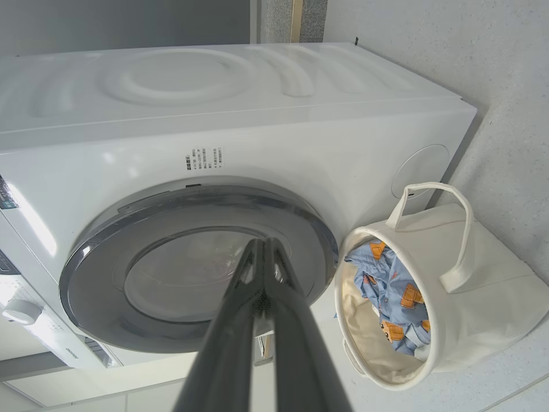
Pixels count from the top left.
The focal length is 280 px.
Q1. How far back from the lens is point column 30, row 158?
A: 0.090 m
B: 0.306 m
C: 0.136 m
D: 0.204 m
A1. B

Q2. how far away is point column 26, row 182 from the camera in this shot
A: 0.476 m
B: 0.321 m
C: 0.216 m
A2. B

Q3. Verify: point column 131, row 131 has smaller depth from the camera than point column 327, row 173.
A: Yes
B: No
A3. A

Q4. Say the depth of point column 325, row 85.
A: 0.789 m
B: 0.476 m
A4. B

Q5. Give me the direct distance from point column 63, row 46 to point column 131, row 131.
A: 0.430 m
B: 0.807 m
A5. B

